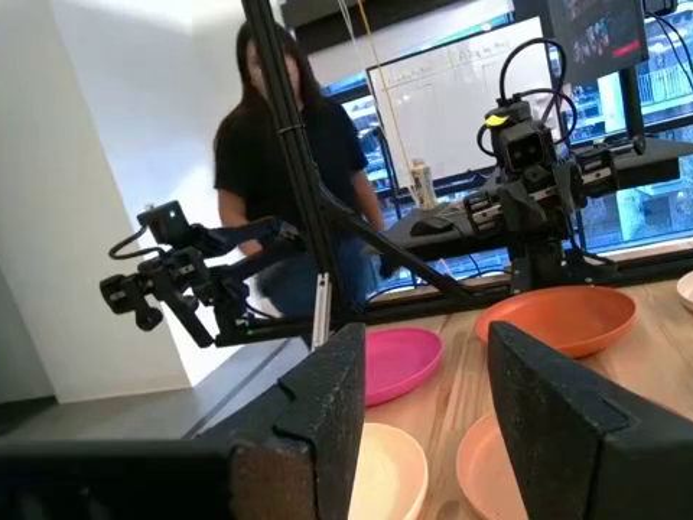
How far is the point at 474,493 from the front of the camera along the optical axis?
0.366 meters

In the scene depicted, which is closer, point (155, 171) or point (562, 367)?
point (562, 367)

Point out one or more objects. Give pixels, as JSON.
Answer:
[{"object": "person", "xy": [276, 159]}]

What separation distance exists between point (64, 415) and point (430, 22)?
3621 millimetres

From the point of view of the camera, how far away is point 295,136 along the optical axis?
2.563ft

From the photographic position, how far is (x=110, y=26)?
109.75 inches

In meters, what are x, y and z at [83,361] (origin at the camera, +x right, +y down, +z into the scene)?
(-1.743, 0.677, 3.248)

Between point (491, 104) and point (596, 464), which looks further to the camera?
point (491, 104)

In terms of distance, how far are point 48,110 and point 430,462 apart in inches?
121.81

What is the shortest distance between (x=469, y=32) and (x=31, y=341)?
359.6cm

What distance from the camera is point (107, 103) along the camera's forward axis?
2740mm

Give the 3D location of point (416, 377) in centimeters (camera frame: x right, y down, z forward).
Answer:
(8.4, 13.9, 54.7)

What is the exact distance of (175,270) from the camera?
0.833 metres

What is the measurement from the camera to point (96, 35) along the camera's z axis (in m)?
2.716

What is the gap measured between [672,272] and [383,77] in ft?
9.112

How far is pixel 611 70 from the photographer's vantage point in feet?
3.384

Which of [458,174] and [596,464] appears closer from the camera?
[596,464]

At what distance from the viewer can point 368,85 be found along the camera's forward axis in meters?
3.212
